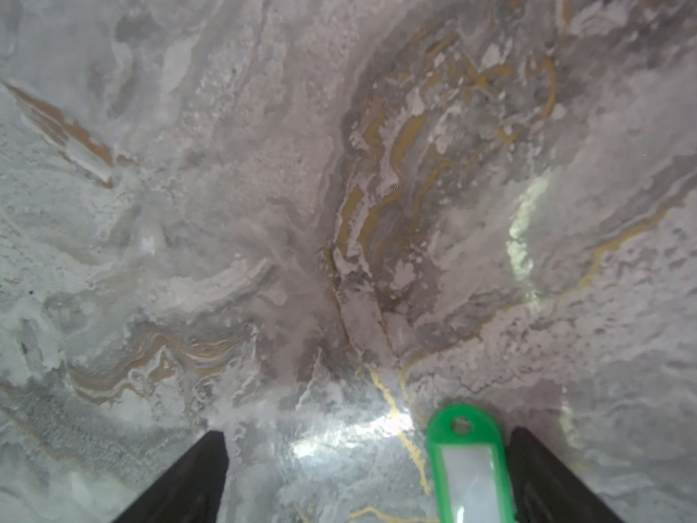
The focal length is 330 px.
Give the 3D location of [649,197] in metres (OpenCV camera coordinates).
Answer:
(0.073, -0.014, 0.076)

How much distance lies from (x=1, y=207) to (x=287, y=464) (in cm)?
14.1

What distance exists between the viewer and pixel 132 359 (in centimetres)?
12.7

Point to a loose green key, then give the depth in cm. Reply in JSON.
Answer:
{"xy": [469, 482], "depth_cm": 10.0}

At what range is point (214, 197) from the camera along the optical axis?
0.107 m

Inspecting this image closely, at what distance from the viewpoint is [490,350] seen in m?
0.092

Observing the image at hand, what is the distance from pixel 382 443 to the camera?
10.6 cm

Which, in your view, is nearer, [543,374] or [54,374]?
[543,374]

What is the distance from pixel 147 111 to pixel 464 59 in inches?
3.81

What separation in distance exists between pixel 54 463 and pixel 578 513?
197 mm

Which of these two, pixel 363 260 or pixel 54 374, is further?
pixel 54 374

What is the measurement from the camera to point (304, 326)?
4.18 inches

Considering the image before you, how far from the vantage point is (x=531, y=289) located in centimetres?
8.7

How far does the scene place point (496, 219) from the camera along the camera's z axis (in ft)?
0.282

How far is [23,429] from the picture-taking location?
15.1 cm

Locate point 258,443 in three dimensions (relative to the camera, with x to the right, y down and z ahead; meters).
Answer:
(-0.032, 0.061, 0.119)

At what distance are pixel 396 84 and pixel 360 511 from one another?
0.418ft

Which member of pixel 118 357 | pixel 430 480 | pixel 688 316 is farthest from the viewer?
pixel 118 357
